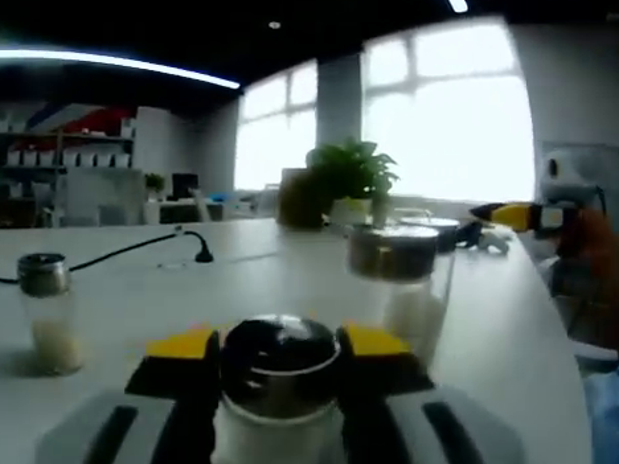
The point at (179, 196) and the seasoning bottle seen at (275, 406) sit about 3.43m from each other.
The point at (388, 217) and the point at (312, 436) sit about 1.14m from each other.
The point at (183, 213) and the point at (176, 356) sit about 2.99m from each other.
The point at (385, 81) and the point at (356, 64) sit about 0.44m from each other.
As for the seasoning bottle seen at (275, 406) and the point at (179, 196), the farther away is the point at (179, 196).
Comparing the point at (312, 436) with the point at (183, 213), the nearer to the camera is the point at (312, 436).
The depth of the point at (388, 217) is 1.20m.
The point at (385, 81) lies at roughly 2.50m from the camera.
